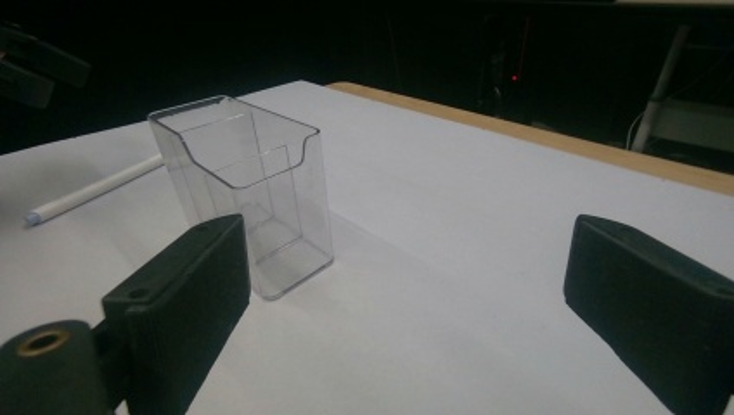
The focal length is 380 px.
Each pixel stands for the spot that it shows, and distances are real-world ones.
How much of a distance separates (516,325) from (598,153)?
332 millimetres

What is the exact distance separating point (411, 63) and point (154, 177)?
166.9cm

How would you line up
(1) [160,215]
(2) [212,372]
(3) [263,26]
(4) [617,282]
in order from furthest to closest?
(3) [263,26], (1) [160,215], (2) [212,372], (4) [617,282]

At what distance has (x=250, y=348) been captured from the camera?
8.57 inches

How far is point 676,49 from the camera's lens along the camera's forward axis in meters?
1.294

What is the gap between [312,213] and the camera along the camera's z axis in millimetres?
242

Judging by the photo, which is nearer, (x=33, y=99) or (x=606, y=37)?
(x=33, y=99)

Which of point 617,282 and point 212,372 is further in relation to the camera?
point 212,372

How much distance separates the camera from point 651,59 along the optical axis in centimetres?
156.3

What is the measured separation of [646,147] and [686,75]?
0.297m

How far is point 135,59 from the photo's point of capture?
2.335ft

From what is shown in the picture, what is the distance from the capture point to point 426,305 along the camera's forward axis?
9.53 inches

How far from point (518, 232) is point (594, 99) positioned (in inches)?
75.04

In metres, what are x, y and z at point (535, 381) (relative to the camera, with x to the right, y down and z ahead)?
(0.088, 0.091, 0.195)

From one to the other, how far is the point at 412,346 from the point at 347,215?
0.474 feet

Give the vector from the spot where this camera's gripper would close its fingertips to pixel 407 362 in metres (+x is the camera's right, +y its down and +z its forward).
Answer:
(0.014, 0.079, 0.094)

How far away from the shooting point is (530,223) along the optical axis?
1.027ft

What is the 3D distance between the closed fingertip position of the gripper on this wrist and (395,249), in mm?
180

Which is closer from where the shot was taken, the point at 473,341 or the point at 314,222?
the point at 473,341

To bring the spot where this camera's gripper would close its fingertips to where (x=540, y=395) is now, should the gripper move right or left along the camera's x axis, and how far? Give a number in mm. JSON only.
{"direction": "right", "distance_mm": 79}

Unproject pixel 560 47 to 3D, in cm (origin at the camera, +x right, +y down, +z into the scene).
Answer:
(100.9, -83.3, 194.9)

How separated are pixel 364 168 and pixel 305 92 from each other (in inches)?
12.83

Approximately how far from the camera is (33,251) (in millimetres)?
301

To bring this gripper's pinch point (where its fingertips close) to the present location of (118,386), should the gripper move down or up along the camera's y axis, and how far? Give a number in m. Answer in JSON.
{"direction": "down", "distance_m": 0.021}

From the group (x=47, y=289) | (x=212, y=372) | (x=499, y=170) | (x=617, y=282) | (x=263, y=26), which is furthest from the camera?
(x=263, y=26)

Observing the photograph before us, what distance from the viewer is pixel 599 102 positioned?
1812mm

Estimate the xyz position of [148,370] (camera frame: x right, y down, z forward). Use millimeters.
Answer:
(-36, 27, 61)
